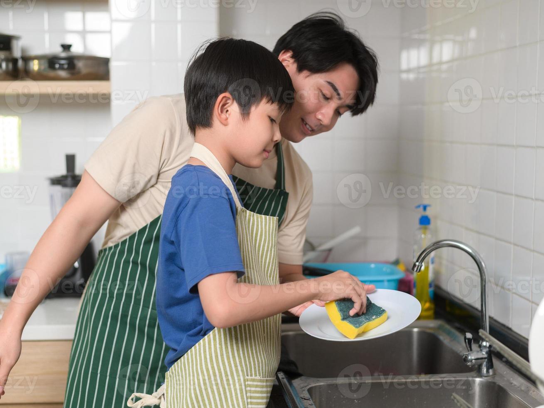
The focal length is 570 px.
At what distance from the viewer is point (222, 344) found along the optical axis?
37.5 inches

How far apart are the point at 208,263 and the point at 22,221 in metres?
1.54

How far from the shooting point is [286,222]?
1.37 metres

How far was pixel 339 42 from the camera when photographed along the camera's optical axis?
1.19 metres

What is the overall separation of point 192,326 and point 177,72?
1.07 metres

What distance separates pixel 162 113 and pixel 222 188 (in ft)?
1.06

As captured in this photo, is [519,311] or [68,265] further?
[519,311]

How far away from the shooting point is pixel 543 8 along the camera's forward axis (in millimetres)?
1207

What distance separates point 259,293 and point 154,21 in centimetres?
124

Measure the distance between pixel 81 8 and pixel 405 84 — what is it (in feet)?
3.97

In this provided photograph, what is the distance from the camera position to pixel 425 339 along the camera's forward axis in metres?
1.57

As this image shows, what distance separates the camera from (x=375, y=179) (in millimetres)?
2185

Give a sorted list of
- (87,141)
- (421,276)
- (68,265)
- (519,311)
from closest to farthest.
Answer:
(68,265), (519,311), (421,276), (87,141)

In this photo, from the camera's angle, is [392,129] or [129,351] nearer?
[129,351]

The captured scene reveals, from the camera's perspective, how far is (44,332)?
1618mm

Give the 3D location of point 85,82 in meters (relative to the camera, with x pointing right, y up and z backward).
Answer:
(-0.61, 0.39, -1.85)

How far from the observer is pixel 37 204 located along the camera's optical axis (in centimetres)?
212

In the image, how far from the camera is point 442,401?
1.25m

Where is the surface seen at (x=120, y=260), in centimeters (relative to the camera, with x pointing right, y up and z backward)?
(-31, -12, -118)

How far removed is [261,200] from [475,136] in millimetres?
654

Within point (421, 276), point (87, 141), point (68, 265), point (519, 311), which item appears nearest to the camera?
point (68, 265)

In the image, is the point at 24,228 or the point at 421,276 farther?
the point at 24,228

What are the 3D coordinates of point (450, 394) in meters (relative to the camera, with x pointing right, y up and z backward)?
(0.39, -0.42, -1.25)
